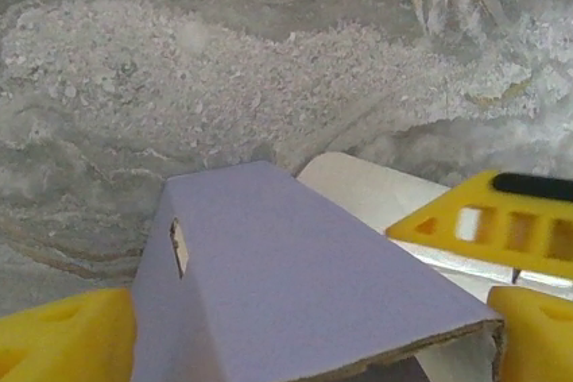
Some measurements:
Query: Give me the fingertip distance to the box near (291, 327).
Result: 0.006 metres.
